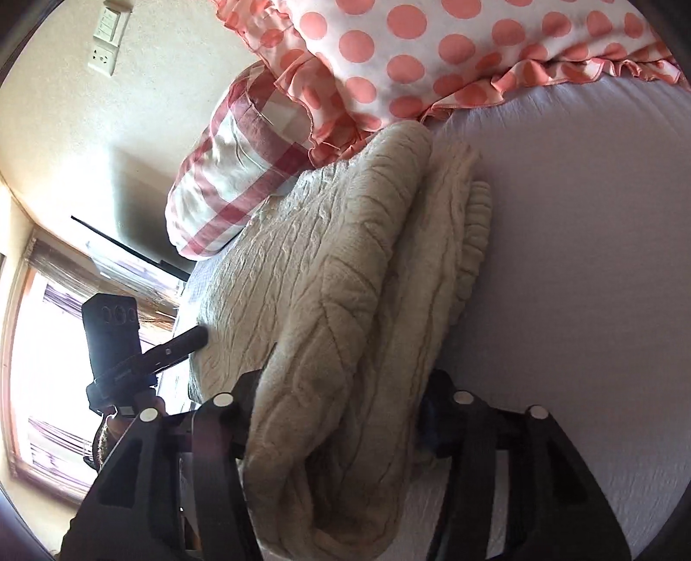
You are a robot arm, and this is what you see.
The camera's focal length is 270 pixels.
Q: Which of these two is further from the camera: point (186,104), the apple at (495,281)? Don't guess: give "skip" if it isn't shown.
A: skip
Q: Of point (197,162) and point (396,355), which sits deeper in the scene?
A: point (197,162)
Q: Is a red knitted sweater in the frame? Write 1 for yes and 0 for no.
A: 0
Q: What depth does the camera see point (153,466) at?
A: ~43 millimetres
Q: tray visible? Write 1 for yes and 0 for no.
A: 0
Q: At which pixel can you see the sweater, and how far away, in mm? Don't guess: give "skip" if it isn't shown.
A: (328,302), 81 millimetres
